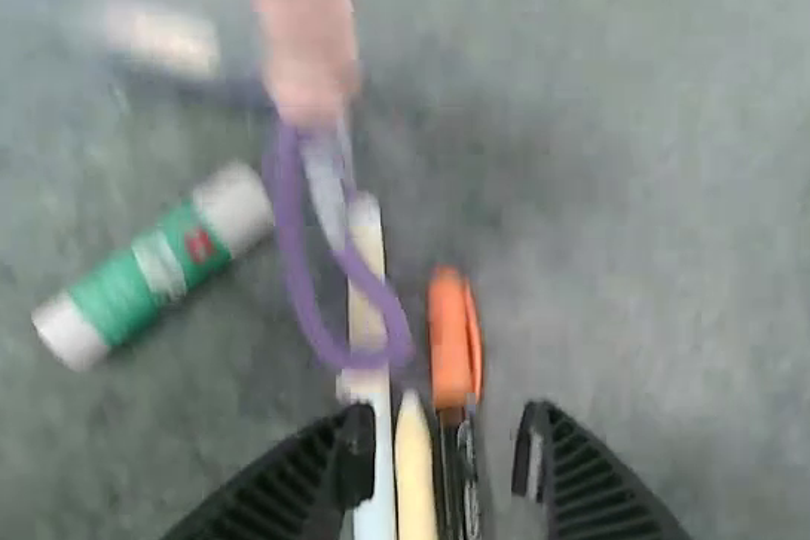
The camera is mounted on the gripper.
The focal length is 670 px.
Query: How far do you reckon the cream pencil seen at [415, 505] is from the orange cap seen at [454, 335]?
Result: approximately 5.3cm
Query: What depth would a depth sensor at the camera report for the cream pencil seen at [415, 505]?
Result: approximately 19.3cm
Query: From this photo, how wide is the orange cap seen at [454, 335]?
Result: approximately 1.7cm
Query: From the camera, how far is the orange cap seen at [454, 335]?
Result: approximately 21.2cm
